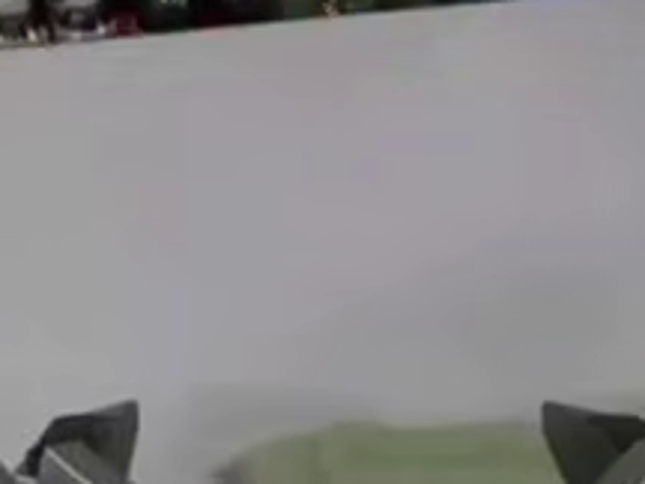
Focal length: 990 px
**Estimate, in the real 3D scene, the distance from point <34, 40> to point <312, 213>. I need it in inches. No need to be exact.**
The Euclidean distance from point <34, 40> to point <312, 213> measures 27 in.

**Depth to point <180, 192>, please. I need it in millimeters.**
The distance from the camera to point <180, 192> is 326 mm.

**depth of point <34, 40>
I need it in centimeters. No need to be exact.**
The camera sees point <34, 40> at a depth of 92 cm.

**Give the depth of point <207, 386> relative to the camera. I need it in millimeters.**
Point <207, 386> is at a depth of 260 mm.

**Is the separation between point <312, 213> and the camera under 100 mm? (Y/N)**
N

